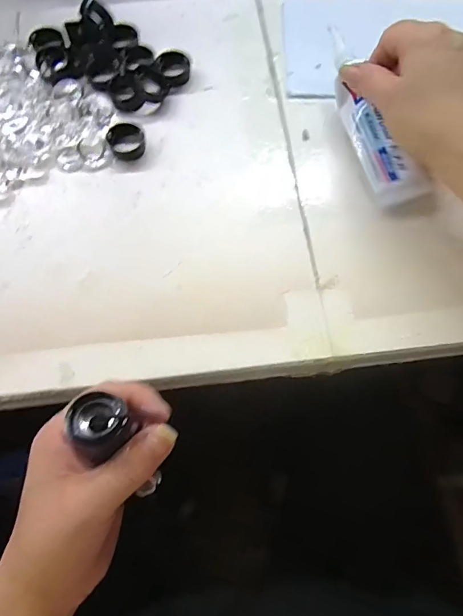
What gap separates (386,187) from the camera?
301 mm

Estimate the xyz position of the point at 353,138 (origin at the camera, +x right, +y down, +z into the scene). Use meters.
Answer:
(0.090, -0.125, 0.319)

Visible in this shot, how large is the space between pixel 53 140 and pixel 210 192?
0.123m

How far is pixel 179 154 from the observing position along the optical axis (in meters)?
0.327

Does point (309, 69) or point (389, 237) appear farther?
point (309, 69)

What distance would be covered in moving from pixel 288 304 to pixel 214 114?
17.1 cm

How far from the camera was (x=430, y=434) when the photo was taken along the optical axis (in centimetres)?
88.0

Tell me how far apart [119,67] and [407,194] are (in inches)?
9.75

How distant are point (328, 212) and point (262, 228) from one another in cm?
4.8

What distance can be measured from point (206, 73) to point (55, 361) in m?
0.258

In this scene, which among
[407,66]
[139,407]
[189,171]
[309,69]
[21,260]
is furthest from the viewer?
[309,69]

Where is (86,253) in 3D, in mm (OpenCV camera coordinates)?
(-99, -37, 294)

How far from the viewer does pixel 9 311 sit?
0.282 meters

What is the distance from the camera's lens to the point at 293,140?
0.333m

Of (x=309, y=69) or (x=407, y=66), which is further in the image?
(x=309, y=69)

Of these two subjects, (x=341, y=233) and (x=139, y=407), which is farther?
(x=341, y=233)

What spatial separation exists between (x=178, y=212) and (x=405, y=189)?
0.515 feet

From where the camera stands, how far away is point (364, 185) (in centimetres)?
30.7

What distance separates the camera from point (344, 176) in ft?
1.035

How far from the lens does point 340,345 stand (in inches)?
10.74

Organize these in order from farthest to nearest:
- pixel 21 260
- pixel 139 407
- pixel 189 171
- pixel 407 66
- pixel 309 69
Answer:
pixel 309 69
pixel 189 171
pixel 21 260
pixel 407 66
pixel 139 407

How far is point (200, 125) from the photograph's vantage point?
33.8 cm

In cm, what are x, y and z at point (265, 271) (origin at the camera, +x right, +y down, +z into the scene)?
(2.3, -2.4, 29.2)
